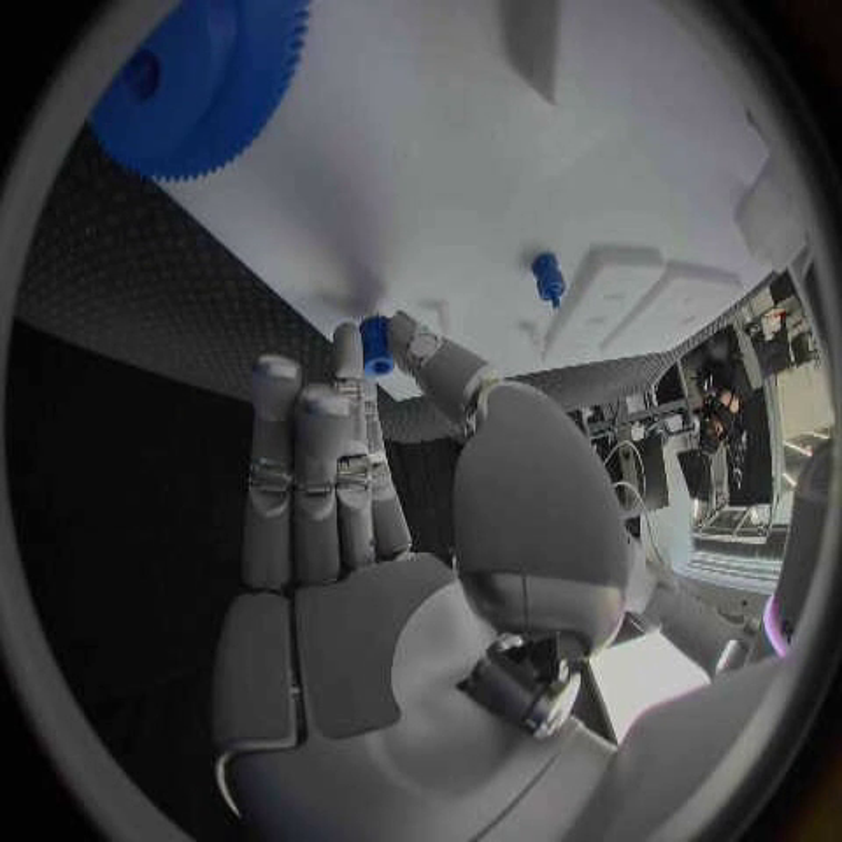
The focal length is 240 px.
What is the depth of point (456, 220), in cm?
8.0
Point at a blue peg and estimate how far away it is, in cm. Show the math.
Location: (548, 274)
Opposite edges: (541, 253), (558, 307)
Size in the image = √((558 − 541)² + (307 − 253)²) = 57 px
Physical size ≈ 2.3 cm
Depth = focal length × physical size / size in the image = 240 × 2.3 / 57 = 9.7 cm
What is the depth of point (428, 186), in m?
0.07
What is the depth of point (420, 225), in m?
0.08
